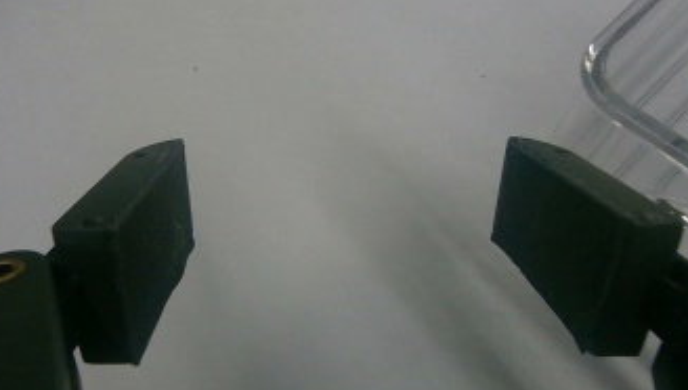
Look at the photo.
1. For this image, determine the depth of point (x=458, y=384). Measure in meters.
About 0.132 meters.
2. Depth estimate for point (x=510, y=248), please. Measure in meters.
About 0.102 meters.
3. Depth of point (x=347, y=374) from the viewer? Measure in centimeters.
About 13.7 centimeters.
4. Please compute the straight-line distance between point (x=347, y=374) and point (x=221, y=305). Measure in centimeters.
About 4.6 centimeters.
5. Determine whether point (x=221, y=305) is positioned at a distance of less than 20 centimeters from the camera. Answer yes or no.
Yes.
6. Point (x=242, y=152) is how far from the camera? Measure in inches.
About 6.6 inches.
